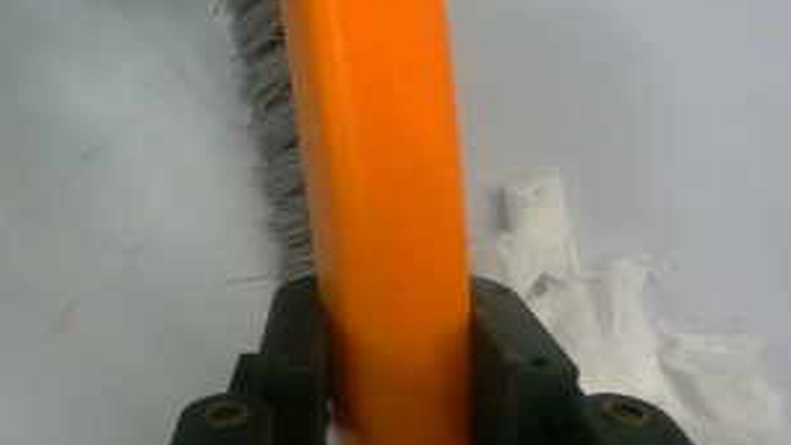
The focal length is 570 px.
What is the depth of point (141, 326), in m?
0.18
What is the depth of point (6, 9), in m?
0.20
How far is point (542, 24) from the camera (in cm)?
17.6
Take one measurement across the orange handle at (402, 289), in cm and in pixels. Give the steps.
True span: about 2.3 cm
Edge pixels: (323, 298), (467, 282)
Apparent span = sqrt((467 - 323)^2 + (298 - 282)^2) = 145 px
